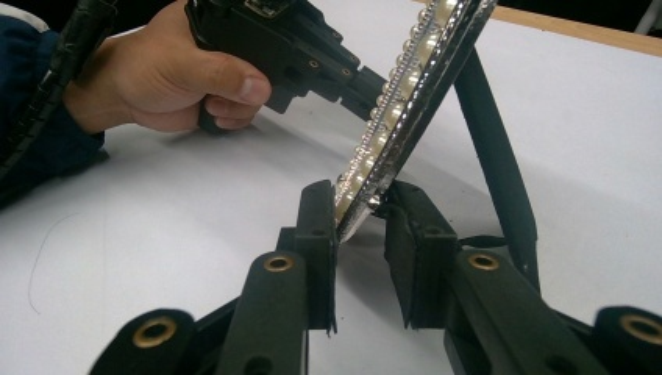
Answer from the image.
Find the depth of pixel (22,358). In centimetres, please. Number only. 15.9
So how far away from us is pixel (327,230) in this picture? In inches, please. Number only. 3.0
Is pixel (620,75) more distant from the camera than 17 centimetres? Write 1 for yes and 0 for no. 1
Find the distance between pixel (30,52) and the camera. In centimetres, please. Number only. 20.4
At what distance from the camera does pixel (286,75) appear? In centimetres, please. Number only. 19.2
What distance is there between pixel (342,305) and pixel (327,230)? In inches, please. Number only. 4.1
